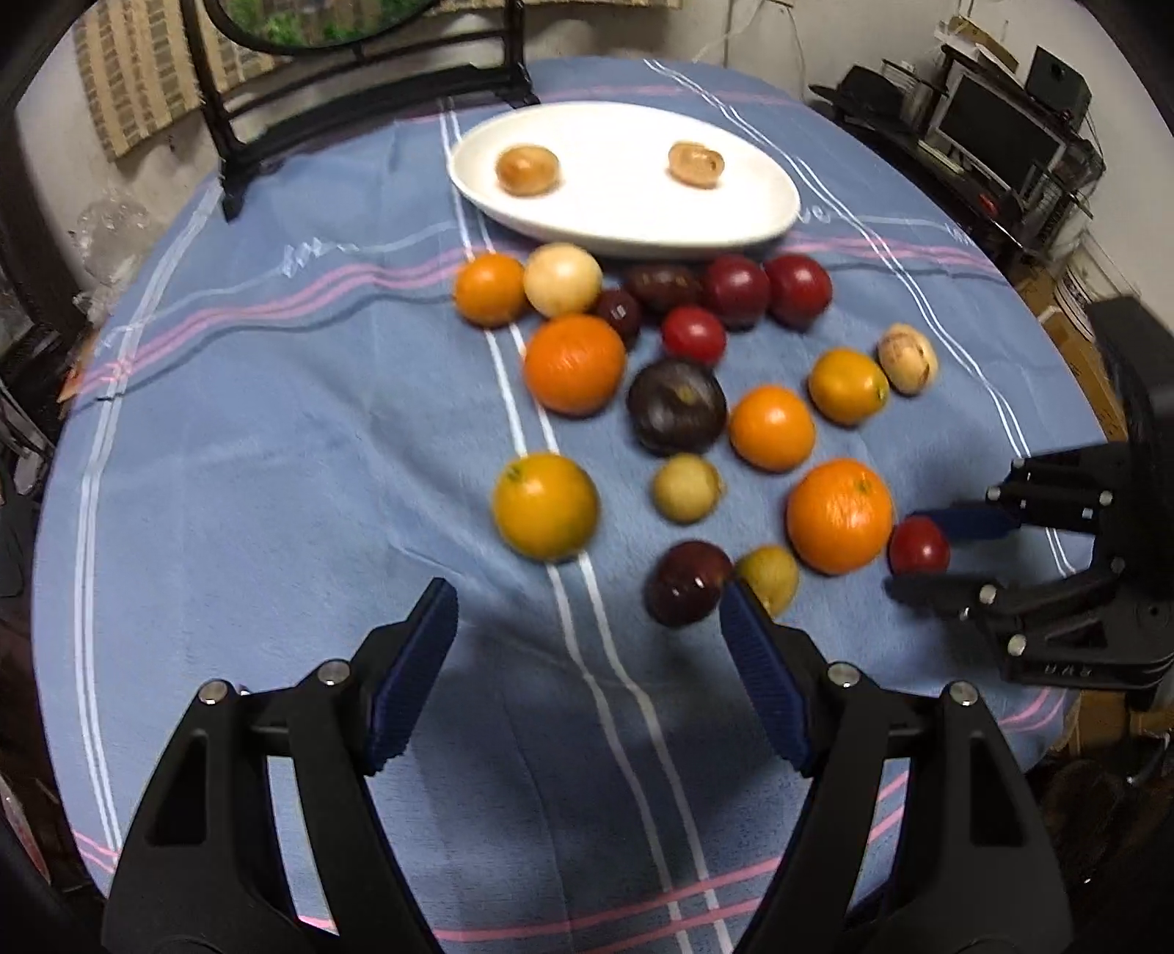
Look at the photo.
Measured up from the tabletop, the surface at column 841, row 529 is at 0.026m.
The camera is 0.164m above the tabletop.
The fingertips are 0.032m off the tabletop.
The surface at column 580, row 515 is 0.022m above the tabletop.
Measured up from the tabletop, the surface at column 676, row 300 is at 0.018m.
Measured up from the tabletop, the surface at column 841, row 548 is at 0.022m.
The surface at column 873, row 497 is 0.031m above the tabletop.
